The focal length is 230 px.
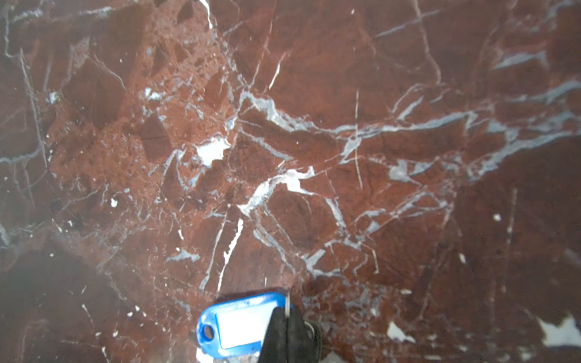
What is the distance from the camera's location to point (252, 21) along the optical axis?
138mm

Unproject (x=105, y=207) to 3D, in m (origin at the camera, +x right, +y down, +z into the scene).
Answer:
(-0.123, 0.016, 0.147)

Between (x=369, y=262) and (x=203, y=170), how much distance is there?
9.7 cm

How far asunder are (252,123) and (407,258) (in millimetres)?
96

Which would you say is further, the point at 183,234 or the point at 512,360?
the point at 183,234

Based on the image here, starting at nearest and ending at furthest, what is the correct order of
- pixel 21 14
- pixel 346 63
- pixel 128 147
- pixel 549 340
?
pixel 549 340, pixel 346 63, pixel 128 147, pixel 21 14

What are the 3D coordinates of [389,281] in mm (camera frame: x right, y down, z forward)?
(40, 38, 92)

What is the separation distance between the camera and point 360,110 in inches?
4.27

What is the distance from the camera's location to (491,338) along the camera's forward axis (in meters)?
0.080

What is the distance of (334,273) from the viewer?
0.323 ft

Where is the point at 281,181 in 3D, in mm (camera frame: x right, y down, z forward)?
(-5, 0, 113)

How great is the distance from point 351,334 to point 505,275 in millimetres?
59

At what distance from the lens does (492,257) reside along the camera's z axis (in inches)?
3.31

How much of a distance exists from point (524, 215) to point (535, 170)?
0.053 ft

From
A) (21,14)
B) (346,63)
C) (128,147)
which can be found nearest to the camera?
(346,63)

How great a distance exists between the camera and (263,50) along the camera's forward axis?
0.431 ft

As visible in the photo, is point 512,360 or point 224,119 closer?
point 512,360

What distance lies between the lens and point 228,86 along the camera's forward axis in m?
0.134

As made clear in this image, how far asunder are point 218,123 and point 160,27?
9.2cm

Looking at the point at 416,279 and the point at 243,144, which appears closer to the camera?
the point at 416,279

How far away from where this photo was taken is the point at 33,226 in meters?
0.166

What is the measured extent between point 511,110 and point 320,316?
0.108 meters

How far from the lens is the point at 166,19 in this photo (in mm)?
161
